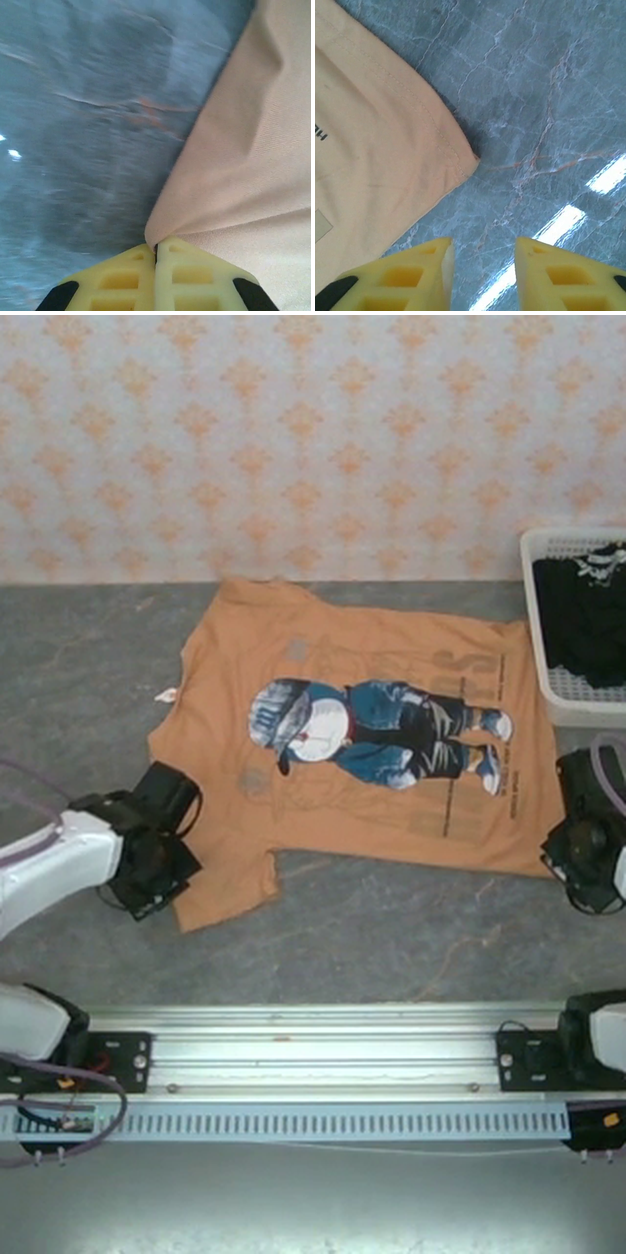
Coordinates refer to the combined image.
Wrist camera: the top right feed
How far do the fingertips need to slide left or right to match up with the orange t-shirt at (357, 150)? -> Estimate: 85 mm left.
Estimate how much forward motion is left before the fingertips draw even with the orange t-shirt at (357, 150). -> It's 85 mm.
